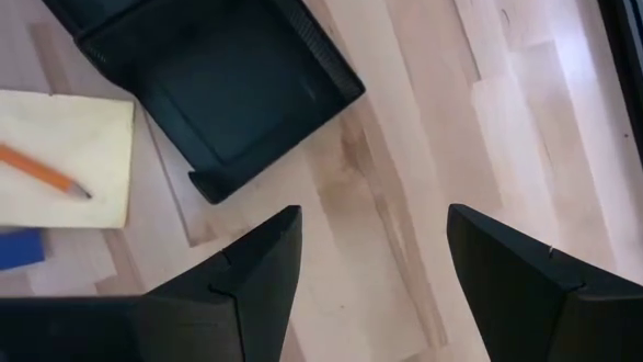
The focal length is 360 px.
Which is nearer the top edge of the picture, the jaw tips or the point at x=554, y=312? the jaw tips
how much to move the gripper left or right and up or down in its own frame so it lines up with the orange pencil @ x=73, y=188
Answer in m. 0.172 left; 0.031 down
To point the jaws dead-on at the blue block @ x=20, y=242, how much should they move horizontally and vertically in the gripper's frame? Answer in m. 0.197 left; 0.057 down
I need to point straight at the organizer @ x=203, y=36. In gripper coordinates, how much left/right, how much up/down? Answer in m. 0.104 left; 0.051 up
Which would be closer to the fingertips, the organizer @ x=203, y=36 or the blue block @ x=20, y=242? organizer
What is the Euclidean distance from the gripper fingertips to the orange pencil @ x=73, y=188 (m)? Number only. 0.197
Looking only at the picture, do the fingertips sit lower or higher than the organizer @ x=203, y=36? lower
